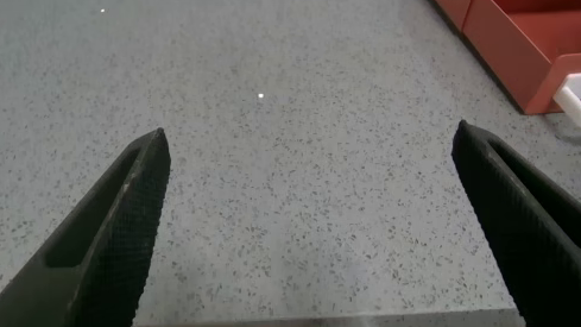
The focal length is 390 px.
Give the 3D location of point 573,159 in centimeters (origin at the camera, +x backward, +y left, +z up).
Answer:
(-35.1, -25.7, 0.3)

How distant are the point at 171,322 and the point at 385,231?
16.7cm

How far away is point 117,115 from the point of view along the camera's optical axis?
388 millimetres

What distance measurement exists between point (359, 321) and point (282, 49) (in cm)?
33.3

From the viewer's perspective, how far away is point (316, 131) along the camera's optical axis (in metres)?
0.375

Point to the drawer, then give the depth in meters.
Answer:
(540,13), 0.512 meters

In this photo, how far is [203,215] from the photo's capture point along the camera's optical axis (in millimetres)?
307

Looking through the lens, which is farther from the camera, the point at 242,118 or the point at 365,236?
the point at 242,118

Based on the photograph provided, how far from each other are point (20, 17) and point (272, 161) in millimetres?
463

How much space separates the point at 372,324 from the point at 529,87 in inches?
11.13

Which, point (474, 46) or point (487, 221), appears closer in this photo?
point (487, 221)

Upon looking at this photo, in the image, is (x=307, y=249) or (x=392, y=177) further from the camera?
(x=392, y=177)

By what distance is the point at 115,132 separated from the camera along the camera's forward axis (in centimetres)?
37.2

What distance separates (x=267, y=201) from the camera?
31.8 cm

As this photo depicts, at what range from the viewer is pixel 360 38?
0.492 metres

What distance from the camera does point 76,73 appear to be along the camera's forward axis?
17.29 inches

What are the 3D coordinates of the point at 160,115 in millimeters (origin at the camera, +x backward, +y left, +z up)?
(-389, 133, 49)

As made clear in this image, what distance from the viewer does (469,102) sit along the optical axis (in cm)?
40.6
